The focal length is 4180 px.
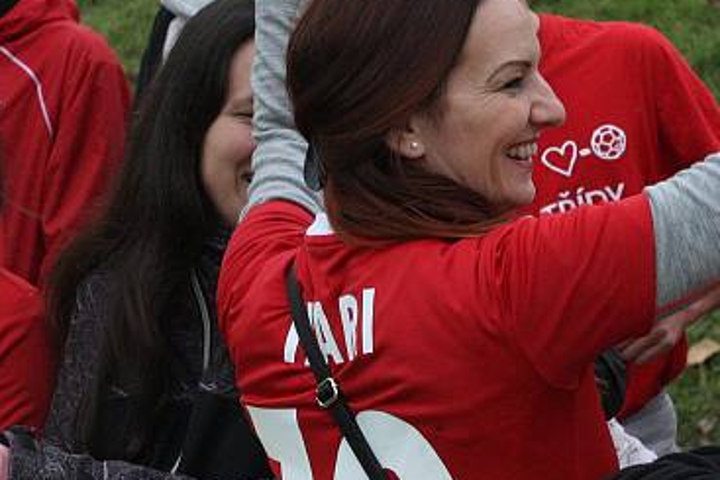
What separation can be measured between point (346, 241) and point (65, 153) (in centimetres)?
483

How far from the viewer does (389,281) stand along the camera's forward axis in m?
5.15

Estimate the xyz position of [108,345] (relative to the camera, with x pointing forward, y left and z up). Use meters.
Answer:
(6.92, 0.41, -0.17)

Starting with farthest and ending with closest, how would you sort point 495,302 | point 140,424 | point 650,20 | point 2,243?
point 650,20, point 2,243, point 140,424, point 495,302

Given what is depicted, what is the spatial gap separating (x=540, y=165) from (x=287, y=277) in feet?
9.07

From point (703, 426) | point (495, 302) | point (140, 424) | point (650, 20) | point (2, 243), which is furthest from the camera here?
point (650, 20)

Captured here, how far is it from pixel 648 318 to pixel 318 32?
0.65 metres

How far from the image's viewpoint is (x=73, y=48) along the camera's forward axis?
1038 cm

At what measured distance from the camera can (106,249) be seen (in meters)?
7.21

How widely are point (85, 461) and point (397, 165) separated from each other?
124 cm

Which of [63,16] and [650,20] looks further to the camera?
[650,20]

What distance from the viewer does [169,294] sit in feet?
23.1

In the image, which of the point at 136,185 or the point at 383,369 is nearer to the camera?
the point at 383,369

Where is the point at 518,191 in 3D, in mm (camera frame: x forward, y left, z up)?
(5320, -202, 62)

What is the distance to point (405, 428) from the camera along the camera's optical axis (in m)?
5.12

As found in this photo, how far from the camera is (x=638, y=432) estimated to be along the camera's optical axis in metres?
8.42

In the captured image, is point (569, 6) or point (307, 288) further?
point (569, 6)

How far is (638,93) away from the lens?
8.30 meters

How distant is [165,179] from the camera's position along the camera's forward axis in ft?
23.7

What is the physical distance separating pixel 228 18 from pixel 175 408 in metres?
0.82

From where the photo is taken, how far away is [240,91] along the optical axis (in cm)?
731

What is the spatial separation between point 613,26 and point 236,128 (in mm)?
1428

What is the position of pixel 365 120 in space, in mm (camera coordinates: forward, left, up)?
(5171, -7, 148)
